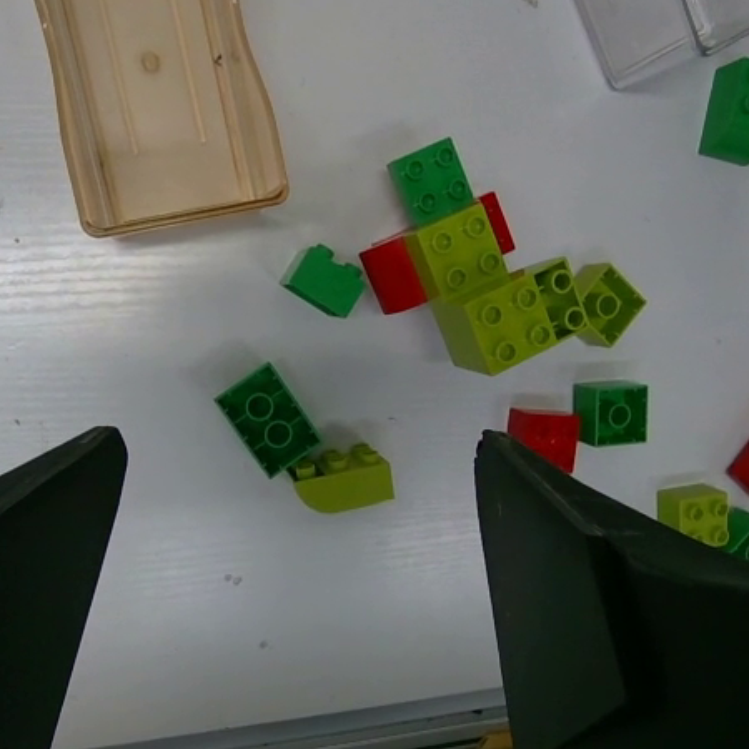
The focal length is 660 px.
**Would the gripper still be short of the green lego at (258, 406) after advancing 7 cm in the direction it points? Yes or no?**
yes

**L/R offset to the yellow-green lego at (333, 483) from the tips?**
1.5 cm to the right

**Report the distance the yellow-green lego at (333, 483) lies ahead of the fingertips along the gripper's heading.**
7.4 cm

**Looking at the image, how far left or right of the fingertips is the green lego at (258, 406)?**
2.1 cm to the left

